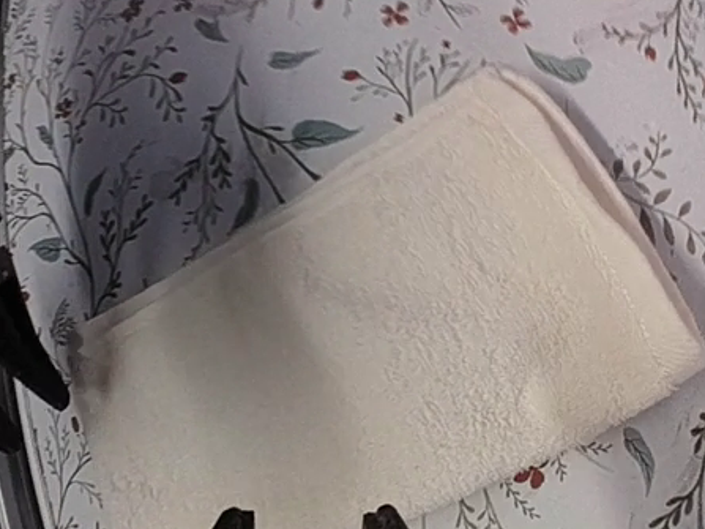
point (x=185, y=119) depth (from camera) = 25.5 cm
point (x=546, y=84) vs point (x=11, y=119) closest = Point (x=546, y=84)
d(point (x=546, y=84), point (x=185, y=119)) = 17.2 cm
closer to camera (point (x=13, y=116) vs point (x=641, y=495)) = Point (x=641, y=495)
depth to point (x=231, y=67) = 25.1 cm
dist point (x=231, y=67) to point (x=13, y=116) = 19.4 cm
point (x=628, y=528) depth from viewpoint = 15.3 cm
